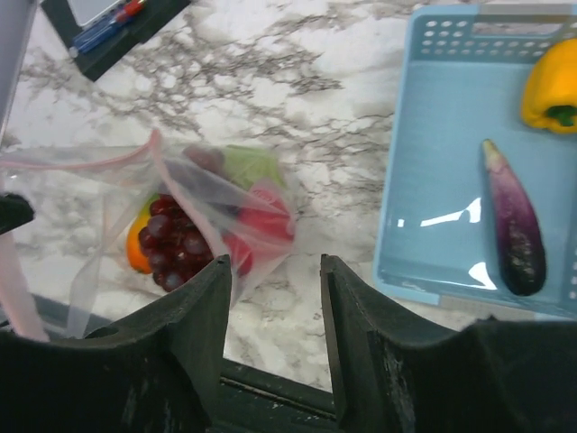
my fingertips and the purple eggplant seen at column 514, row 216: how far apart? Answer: 31.8 centimeters
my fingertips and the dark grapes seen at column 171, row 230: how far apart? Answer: 17.2 centimeters
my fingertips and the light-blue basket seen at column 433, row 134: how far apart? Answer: 34.7 centimeters
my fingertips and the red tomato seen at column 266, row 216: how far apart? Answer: 16.8 centimeters
